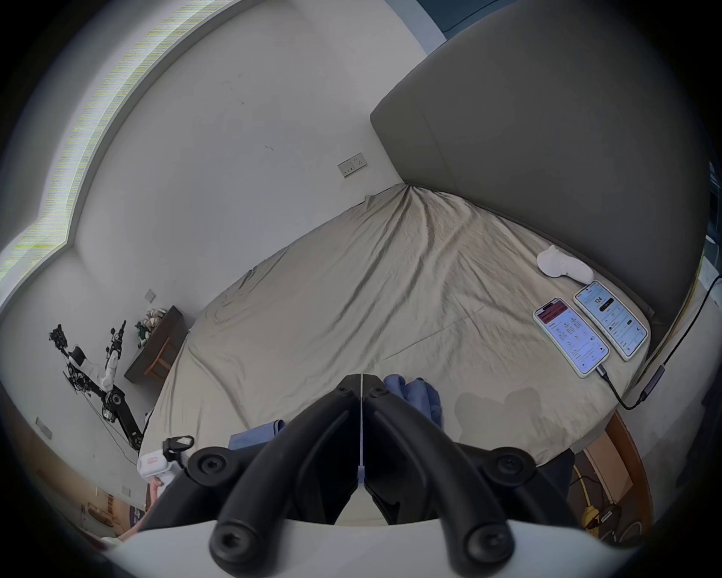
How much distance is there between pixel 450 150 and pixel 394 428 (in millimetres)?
737

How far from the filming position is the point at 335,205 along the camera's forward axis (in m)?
1.387

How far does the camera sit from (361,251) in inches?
31.03

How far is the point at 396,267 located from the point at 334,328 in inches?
9.51

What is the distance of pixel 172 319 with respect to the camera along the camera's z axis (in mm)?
1480

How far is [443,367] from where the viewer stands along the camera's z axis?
32.6 centimetres

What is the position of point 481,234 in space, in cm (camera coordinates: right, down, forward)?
(33.2, -15.1, 51.8)

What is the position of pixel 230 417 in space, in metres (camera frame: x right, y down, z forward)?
(-0.370, 0.361, 0.462)

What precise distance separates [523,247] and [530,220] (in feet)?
0.255

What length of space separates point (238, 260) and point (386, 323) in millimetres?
1447

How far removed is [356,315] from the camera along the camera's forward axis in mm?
535

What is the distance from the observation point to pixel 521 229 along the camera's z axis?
44.7 centimetres

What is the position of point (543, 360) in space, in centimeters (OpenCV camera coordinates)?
(27.9, 10.8, 23.6)

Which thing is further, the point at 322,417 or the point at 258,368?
the point at 258,368

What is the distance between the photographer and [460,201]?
0.696 m

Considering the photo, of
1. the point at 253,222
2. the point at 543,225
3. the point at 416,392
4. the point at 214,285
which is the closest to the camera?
the point at 416,392

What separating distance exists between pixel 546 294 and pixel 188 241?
199.9cm

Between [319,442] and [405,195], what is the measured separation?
1.173m

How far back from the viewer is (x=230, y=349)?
0.755m

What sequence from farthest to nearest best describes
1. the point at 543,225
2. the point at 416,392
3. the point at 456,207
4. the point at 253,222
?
the point at 253,222 → the point at 456,207 → the point at 543,225 → the point at 416,392

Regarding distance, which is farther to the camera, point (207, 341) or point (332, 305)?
point (207, 341)

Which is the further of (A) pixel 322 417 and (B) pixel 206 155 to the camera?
(B) pixel 206 155

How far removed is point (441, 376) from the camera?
0.316m
